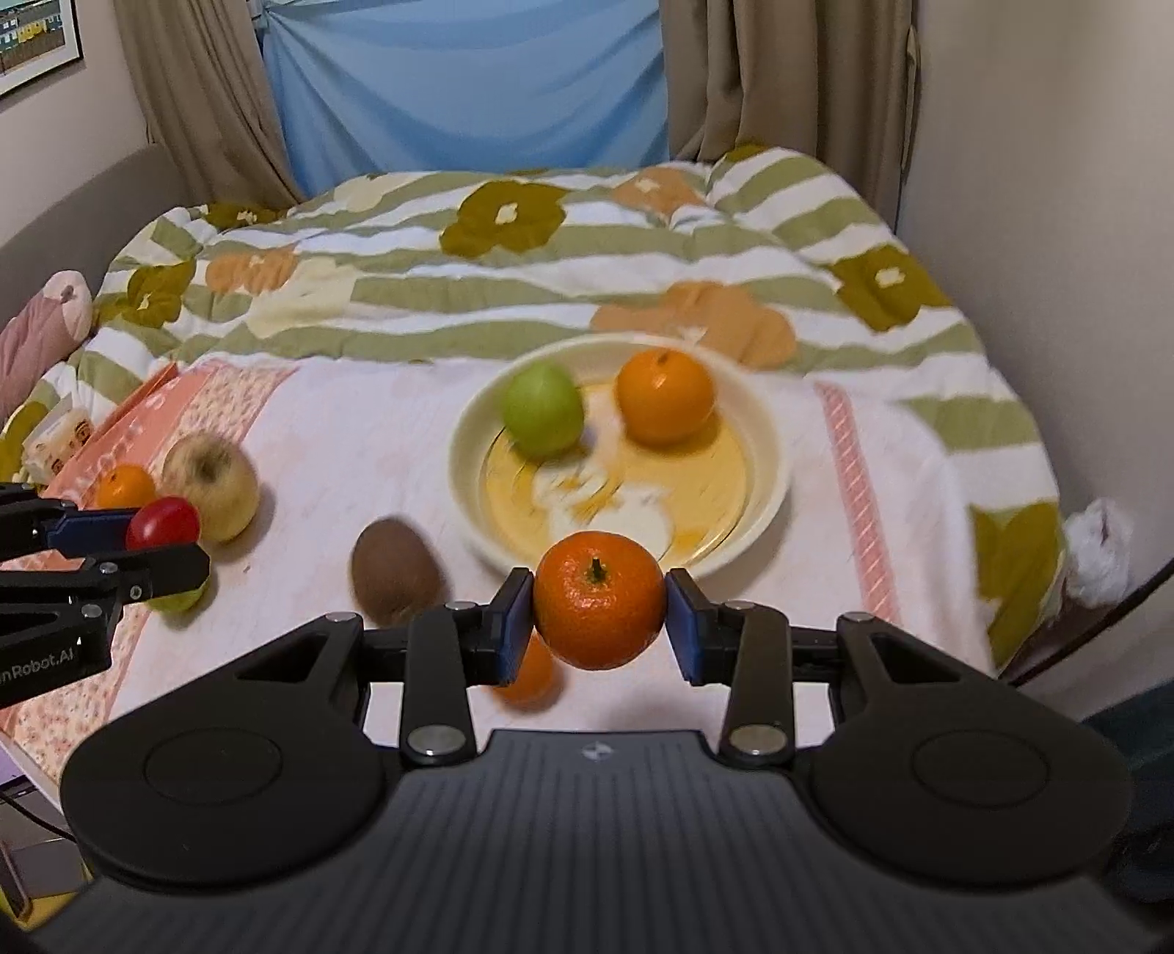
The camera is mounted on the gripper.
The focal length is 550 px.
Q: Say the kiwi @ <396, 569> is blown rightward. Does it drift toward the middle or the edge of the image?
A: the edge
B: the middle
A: B
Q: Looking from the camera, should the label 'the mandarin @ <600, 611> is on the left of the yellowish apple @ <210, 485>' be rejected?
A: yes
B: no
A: A
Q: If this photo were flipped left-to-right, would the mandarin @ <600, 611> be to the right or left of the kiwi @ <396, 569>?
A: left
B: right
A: A
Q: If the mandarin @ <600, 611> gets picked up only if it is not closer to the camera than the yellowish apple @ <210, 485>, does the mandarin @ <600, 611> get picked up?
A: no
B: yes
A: A
